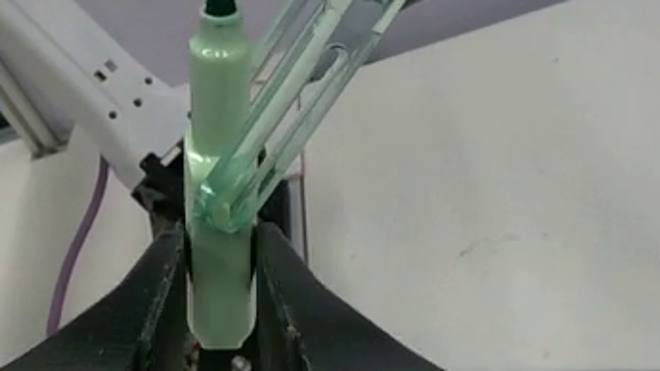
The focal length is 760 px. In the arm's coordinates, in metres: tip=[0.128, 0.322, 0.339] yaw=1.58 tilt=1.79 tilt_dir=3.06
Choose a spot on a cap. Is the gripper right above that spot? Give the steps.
Cap: at (368, 23)
Where the gripper would land: below the image
Error right in the image ~ 0.040 m
Error up in the image ~ -0.008 m (as if seen from straight overhead; perspective puts the point's pixel above the landing spot)
Image right, in the arm's axes = (cos(yaw), sin(yaw)) = (cos(1.58), sin(1.58)) = (-0.009, 1.000)
Image up, in the arm's axes = (-sin(yaw), cos(yaw)) = (-1.000, -0.009)
Move = error right * image right + error up * image up = 0.040 * (-0.009, 1.000) + (-0.008) * (-1.000, -0.009) = (0.008, 0.040) m
New position = tip + move = (0.128, 0.322) + (0.008, 0.040) = (0.136, 0.362) m
Length of the move = sqrt(0.008**2 + 0.040**2) = 0.041 m
Lined up (within 0.02 m)? 0.041 >= 0.02, so no
